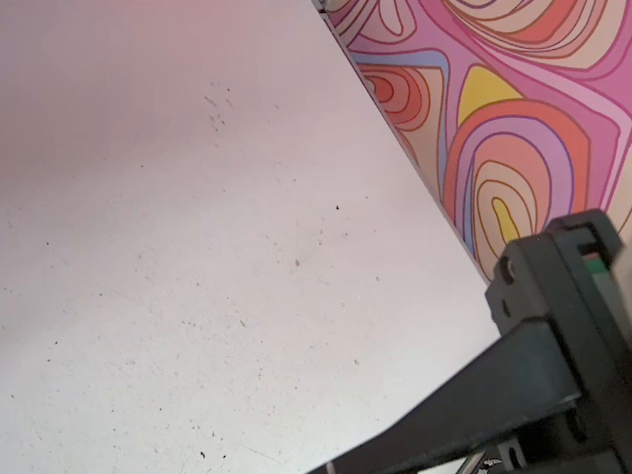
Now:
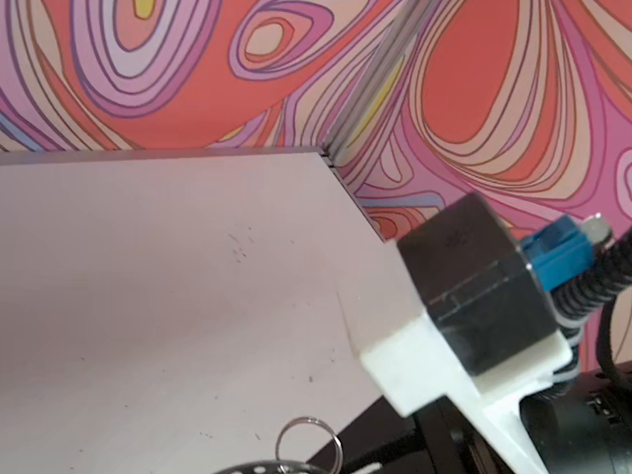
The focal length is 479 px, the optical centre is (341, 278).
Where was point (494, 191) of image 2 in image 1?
[507, 54]
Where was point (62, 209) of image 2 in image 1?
[3, 62]
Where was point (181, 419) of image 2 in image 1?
[162, 307]
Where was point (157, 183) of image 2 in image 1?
[117, 29]
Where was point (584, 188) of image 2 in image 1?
[610, 57]
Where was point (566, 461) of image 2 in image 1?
moved
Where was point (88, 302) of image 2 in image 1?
[47, 178]
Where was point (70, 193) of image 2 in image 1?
[10, 41]
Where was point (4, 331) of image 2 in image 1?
out of view
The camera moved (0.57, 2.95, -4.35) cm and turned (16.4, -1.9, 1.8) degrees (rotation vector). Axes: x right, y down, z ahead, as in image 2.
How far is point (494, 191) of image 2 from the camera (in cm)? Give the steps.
In image 1: (507, 54)
Lens distortion: small, but non-square pixels can throw off triangulation
Depth by eye ≈ 81.9 cm
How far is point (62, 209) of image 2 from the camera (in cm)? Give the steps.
In image 1: (3, 62)
Lens distortion: small, but non-square pixels can throw off triangulation
Depth by eye ≈ 57.8 cm
